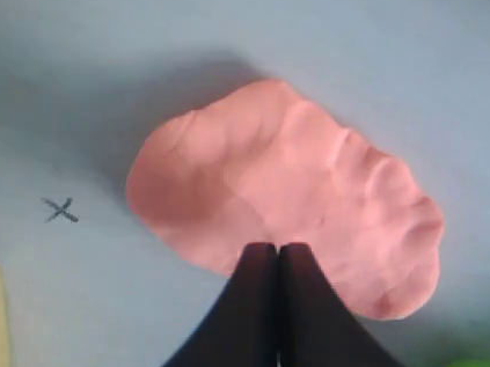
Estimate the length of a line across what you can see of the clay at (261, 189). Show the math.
True size ≈ 8.1 cm
Opposite edges: (164, 124), (427, 299)
Size in the image = √((427 − 164)² + (299 − 124)²) = 316 px
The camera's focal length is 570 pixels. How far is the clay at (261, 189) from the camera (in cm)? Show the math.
Depth = focal length × true size ÷ size in the image = 570 × 8.1 ÷ 316 = 14.6 cm
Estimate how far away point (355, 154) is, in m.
0.141
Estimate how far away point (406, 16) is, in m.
0.140
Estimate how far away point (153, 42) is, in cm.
14.3
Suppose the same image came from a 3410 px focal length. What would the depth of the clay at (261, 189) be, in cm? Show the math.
Depth = focal length × true size ÷ size in the image = 3410 × 8.1 ÷ 316 = 87.4 cm
